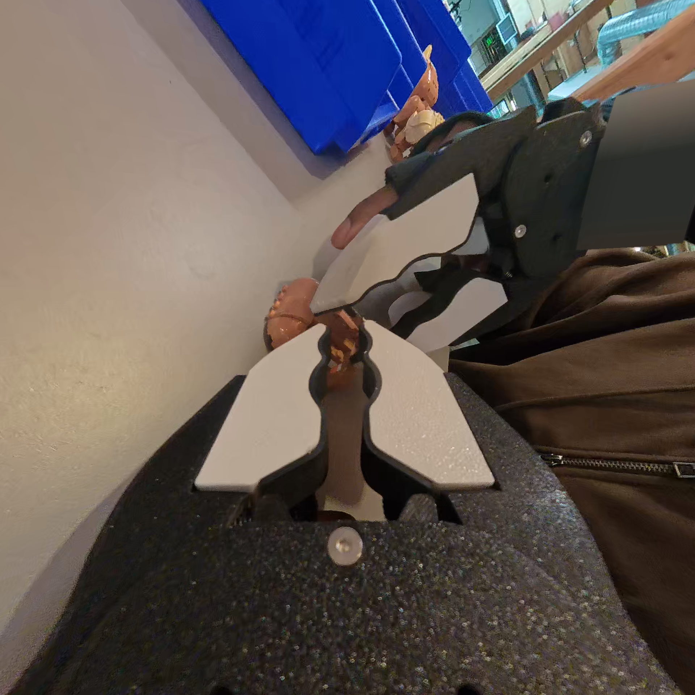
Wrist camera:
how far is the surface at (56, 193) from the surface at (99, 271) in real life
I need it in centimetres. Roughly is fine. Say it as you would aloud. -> Three centimetres.
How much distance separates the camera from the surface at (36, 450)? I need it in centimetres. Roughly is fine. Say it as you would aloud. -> Nine centimetres.
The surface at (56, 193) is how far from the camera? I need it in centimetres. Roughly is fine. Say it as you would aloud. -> Eleven centimetres.
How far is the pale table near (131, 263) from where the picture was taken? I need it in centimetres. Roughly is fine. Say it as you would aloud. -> Thirteen centimetres.
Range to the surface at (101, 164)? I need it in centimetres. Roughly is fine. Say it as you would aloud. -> Thirteen centimetres.
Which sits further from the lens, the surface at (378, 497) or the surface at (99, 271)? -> The surface at (378, 497).
